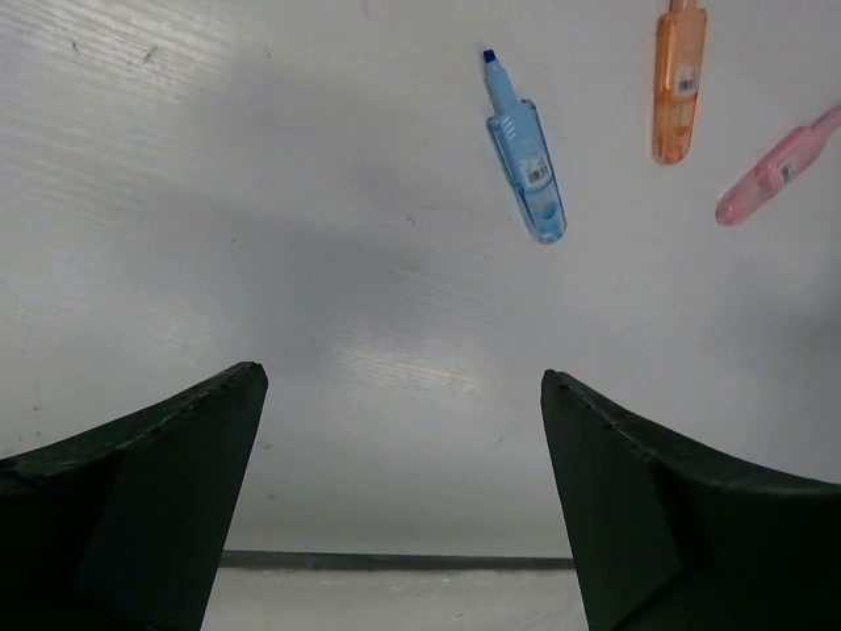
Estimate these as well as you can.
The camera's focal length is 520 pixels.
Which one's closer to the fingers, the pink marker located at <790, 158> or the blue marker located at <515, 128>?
the blue marker
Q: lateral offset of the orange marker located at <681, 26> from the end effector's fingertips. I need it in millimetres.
right: 149 millimetres
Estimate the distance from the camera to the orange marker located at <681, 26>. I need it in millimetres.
284 millimetres
